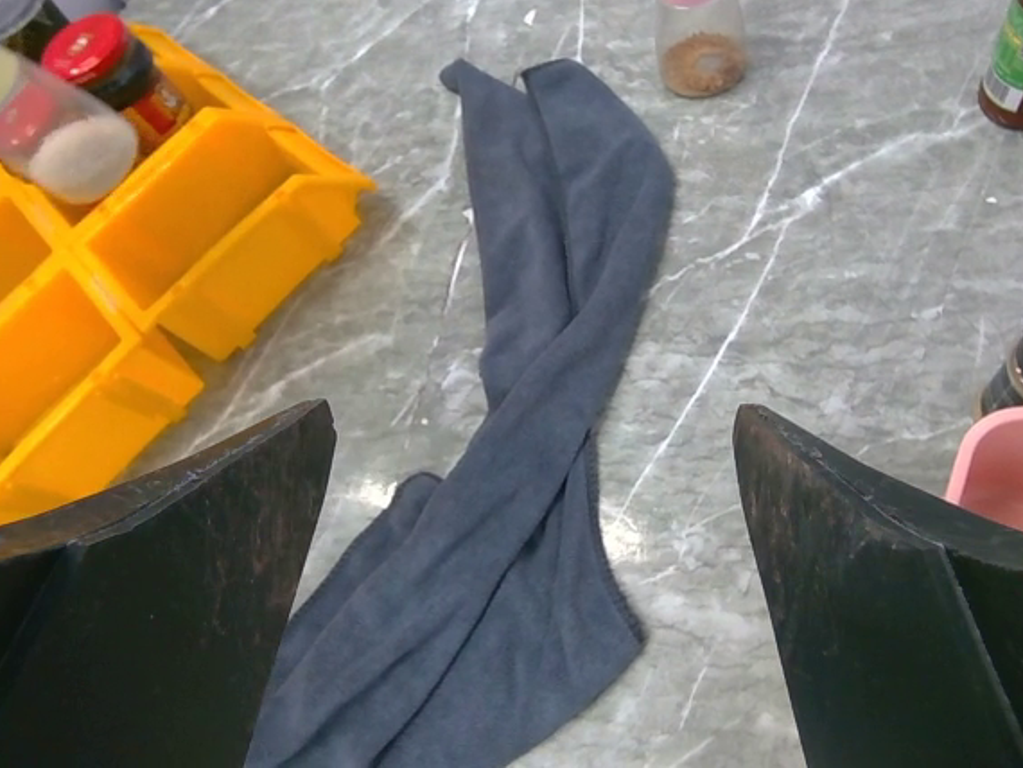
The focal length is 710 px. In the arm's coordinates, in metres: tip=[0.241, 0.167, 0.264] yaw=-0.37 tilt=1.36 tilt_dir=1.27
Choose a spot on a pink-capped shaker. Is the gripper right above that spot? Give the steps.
Pink-capped shaker: pixel (702, 36)
Going straight down, the gripper lands at: (689, 585)
Offset right in the picture ≈ 0.042 m
Offset up in the picture ≈ 0.336 m
Picture right, in the arm's axes = (cos(yaw), sin(yaw)) = (cos(-0.37), sin(-0.37)) = (0.932, -0.362)
Picture up, in the arm's axes = (-sin(yaw), cos(yaw)) = (0.362, 0.932)
Move = offset right · picture right + offset up · picture up = 0.042 · (0.932, -0.362) + 0.336 · (0.362, 0.932) = (0.161, 0.298) m
Target = tip + move = (0.241, 0.167) + (0.161, 0.298) = (0.402, 0.465) m
Distance to move = √(0.161² + 0.298²) = 0.339 m
Lined up (within 0.02 m)? 0.339 ≥ 0.02, so no
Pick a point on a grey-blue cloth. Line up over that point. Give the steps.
Grey-blue cloth: pixel (471, 623)
Going straight down, the gripper lands at: (689, 585)
Offset right in the picture ≈ -0.114 m
Offset up in the picture ≈ -0.018 m
Picture right, in the arm's axes = (cos(yaw), sin(yaw)) = (cos(-0.37), sin(-0.37)) = (0.932, -0.362)
Picture up, in the arm's axes = (-sin(yaw), cos(yaw)) = (0.362, 0.932)
Move = offset right · picture right + offset up · picture up = -0.114 · (0.932, -0.362) + (-0.018) · (0.362, 0.932) = (-0.113, 0.024) m
Target = tip + move = (0.241, 0.167) + (-0.113, 0.024) = (0.128, 0.191) m
Distance to move = √((-0.113)² + 0.024²) = 0.116 m
Lined up to begin with (within 0.02 m)? 0.116 ≥ 0.02, so no
